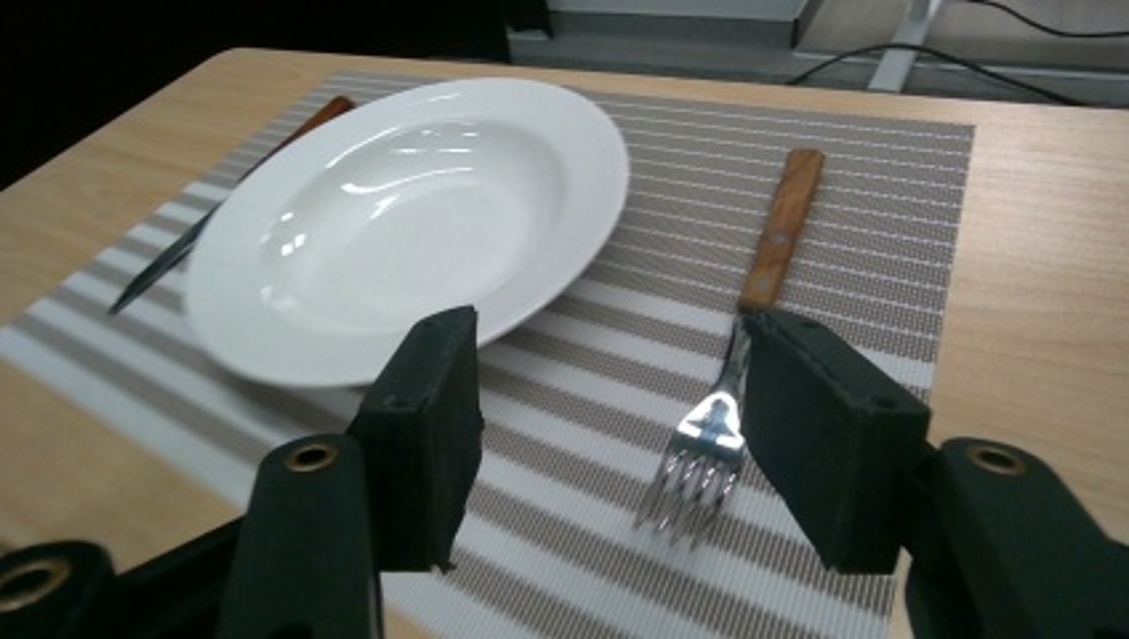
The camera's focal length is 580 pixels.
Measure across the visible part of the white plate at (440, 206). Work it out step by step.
Real size ≈ 20.5 cm
Opposite edges: (187, 304), (626, 155)
Size in pixels = √((626 - 187)² + (304 - 155)²) = 464 px
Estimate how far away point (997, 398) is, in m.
0.191
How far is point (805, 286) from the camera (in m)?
0.236
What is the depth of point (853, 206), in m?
0.259
